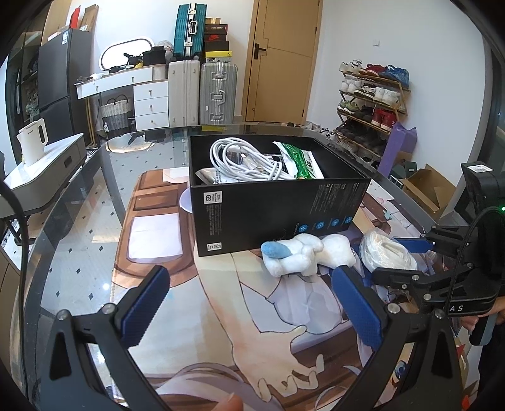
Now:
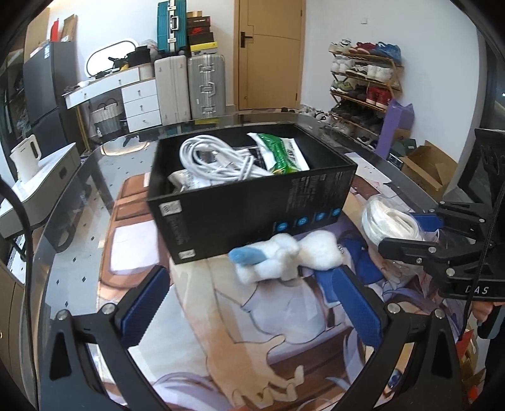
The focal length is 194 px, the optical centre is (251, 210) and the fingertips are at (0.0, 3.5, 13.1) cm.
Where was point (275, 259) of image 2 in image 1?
[302, 254]
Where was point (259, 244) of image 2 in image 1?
[284, 242]
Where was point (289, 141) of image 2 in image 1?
[308, 154]
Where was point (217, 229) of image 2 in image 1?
[248, 224]
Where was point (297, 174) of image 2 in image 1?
[323, 181]
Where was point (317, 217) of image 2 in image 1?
[333, 223]
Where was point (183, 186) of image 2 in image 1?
[214, 182]
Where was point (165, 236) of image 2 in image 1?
[197, 227]
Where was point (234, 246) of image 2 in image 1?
[265, 240]
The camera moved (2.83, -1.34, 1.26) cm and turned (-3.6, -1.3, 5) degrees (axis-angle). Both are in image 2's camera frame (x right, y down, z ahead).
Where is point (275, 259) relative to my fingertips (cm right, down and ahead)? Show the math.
Match in image 1: (302, 254)
Lens distortion: small
Without the rotation = (302, 254) rotated by (3.6, 1.3, -5) degrees = (309, 237)
Parallax in x = 309 - 275 = 34 px
Pixels from centre = 309 - 251 = 58 px
Depth = (focal length * move right - pixels from centre * move ahead) / parallax = (194 * 2.83 - 58 * 1.26) / 34 = (549.02 - 73.08) / 34 = 475.94 / 34 = 14.0 cm
Right of the camera ≈ 1.8 cm
Down from the camera ≈ 3.7 cm
From the fingertips = (right, down, depth) - fingertips = (1.8, 3.7, 14.0) - (0.0, 3.5, 13.1) = (1.8, 0.2, 0.9) cm
Is that point where the fingertips would close? maybe
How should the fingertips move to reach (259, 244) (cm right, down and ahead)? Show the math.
Match in image 1: (284, 242)
Lens distortion: small
Without the rotation = (284, 242) rotated by (3.6, 1.3, -5) degrees = (290, 227)
Parallax in x = 290 - 259 = 31 px
Pixels from centre = 290 - 251 = 39 px
Depth = (focal length * move right - pixels from centre * move ahead) / parallax = (194 * 2.83 - 39 * 1.26) / 31 = (549.02 - 49.14) / 31 = 499.88 / 31 = 16.1 cm
Right of the camera = (x - centre x) * depth / focal length = (259 - 251) * 16.1 / 194 = 0.7 cm
Down from the camera = (y - centre y) * depth / focal length = (244 - 210) * 16.1 / 194 = 2.8 cm
From the fingertips = (right, down, depth) - fingertips = (0.7, 2.8, 16.1) - (0.0, 3.5, 13.1) = (0.7, -0.7, 3.0) cm
Is that point where the fingertips would close? no
